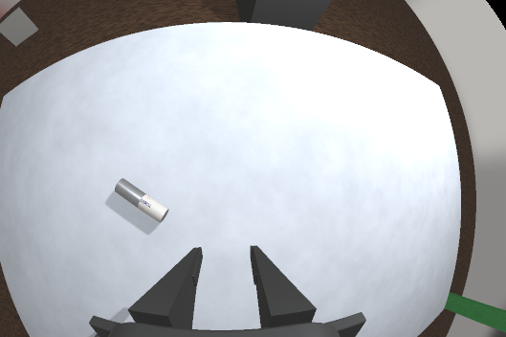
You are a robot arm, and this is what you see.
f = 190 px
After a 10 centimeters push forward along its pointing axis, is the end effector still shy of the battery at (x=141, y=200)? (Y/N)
N
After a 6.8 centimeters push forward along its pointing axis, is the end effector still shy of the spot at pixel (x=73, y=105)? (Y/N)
Y
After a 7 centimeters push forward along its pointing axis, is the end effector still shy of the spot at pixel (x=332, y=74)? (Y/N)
Y
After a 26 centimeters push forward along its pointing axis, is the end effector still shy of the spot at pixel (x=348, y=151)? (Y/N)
N
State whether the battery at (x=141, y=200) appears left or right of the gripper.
left
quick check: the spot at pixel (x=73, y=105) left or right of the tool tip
left
